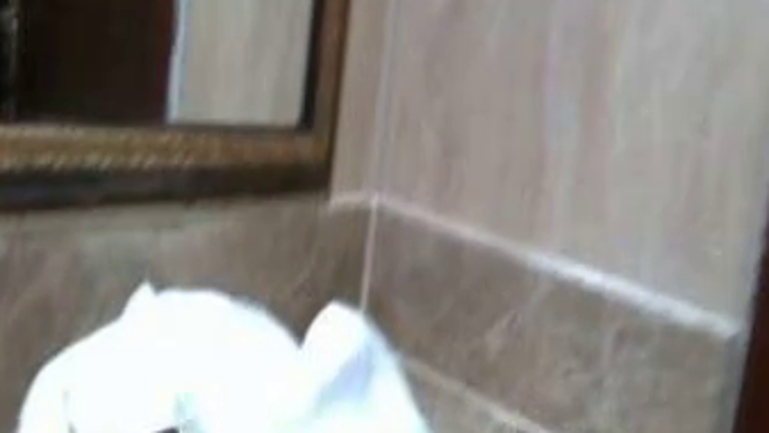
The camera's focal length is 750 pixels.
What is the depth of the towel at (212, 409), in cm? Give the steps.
Actual span ≈ 28.2 cm
Endpoints: (29, 392), (432, 430)
Span in pixels = √((432 - 29)² + (430 - 392)²) = 405 px
Distance = focal length · actual span / span in pixels = 750 · 28.2 / 405 = 52.2 cm
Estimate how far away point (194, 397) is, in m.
0.467
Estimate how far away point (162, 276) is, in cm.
61.0
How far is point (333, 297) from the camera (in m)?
0.764
